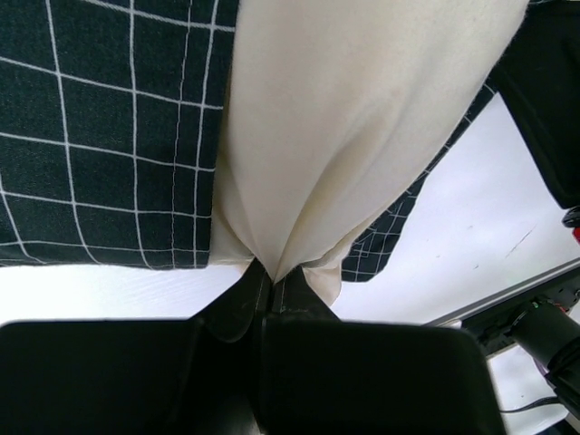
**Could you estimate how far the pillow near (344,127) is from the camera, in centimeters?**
13.4

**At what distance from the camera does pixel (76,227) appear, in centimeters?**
15.2

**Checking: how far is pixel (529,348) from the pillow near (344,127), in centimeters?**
42.1

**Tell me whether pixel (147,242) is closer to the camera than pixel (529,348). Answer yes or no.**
Yes

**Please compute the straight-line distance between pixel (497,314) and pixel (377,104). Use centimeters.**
37.7

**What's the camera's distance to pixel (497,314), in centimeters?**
40.7

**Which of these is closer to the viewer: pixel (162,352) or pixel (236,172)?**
pixel (162,352)

